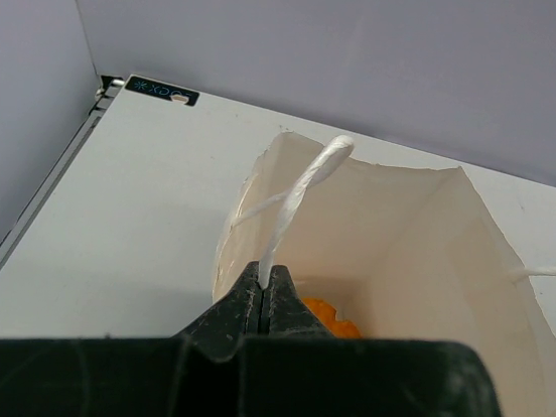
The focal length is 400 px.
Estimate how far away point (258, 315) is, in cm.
9.7
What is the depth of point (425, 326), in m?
0.279
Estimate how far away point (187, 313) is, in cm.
43.7
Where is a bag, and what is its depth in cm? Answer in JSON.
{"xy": [404, 248], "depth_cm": 30.3}
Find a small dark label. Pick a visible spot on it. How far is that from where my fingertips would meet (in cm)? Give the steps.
Where the fingertips would meet: at (269, 274), depth ≈ 14.9 cm
Small dark label: at (146, 87), depth ≈ 61.5 cm
Ahead = object depth − fingertip depth = 61.5 − 14.9 = 46.6 cm
Right of the fingertips ≈ -20.9 cm
Down from the fingertips ≈ -23.9 cm
Straight-line distance = √(ahead² + right² + down²) = √(46.6² + (-20.9)² + (-23.9)²) = 56.4 cm
